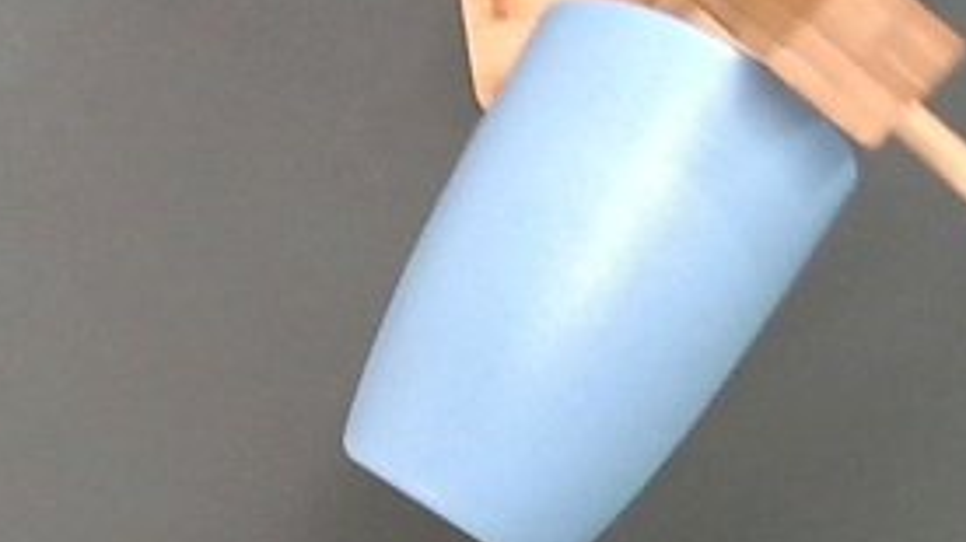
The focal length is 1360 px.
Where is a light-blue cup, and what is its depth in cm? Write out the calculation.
Location: (642, 190)
Edge pixels: (436, 513), (732, 50)
Span in pixels = √((732 - 436)² + (513 - 50)²) = 550 px
Physical span ≈ 10.6 cm
Depth = focal length · physical span / span in pixels = 1360 · 10.6 / 550 = 26.2 cm
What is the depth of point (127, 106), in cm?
60.0
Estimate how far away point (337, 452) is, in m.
0.642
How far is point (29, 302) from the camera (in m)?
0.632
